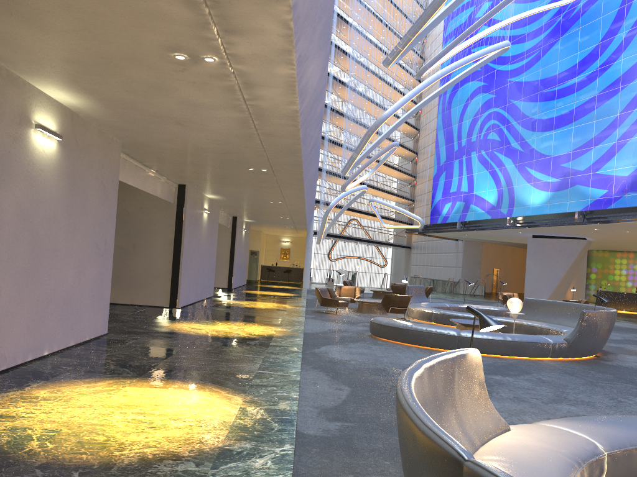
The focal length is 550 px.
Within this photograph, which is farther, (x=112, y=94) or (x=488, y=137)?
(x=488, y=137)

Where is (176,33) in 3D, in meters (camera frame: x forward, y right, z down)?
(4.81, -1.24, -1.96)

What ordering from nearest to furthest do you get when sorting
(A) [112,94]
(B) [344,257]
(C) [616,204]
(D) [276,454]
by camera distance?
(D) [276,454]
(A) [112,94]
(C) [616,204]
(B) [344,257]

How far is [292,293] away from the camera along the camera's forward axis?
25.9 meters

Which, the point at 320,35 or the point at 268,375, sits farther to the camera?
the point at 268,375

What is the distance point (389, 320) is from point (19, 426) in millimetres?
8103

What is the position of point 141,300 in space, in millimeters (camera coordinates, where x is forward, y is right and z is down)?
(15222, -4886, 1189)

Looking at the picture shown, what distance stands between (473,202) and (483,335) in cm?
2706

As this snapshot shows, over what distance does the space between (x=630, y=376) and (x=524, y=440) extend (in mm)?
6710

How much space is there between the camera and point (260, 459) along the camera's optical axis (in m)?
4.25

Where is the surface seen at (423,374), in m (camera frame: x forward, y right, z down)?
(3.12, 0.59, 0.66)

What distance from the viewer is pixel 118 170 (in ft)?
32.1

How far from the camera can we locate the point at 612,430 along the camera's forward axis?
13.9 ft

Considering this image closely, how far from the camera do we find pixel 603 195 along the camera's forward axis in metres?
26.0

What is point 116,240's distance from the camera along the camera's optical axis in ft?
49.9

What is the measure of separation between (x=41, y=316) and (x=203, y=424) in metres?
3.59

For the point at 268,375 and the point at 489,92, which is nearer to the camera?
the point at 268,375

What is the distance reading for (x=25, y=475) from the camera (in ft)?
12.0

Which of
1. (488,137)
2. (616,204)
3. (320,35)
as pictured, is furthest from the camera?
(488,137)

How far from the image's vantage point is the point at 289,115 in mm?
7300

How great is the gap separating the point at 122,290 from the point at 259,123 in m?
9.11

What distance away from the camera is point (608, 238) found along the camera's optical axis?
3074cm

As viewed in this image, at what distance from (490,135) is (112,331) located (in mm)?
30075
